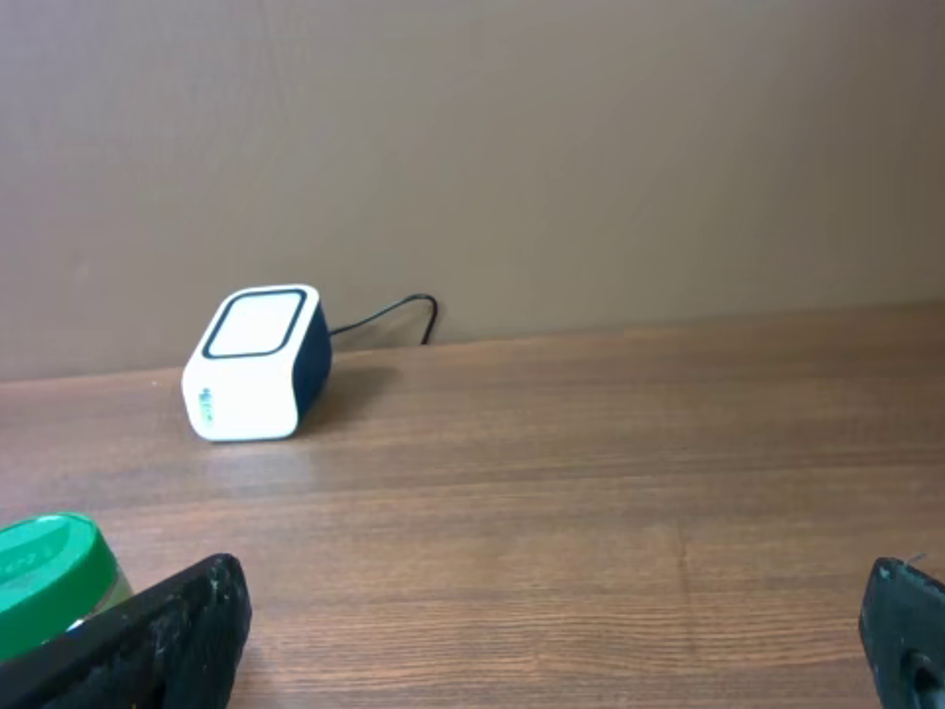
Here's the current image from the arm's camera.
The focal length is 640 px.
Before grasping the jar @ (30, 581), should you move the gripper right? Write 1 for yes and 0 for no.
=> 0
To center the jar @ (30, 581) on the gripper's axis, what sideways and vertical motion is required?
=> left 8.3 in; down 4.6 in
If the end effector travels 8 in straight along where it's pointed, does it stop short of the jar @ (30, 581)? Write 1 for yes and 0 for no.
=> 0
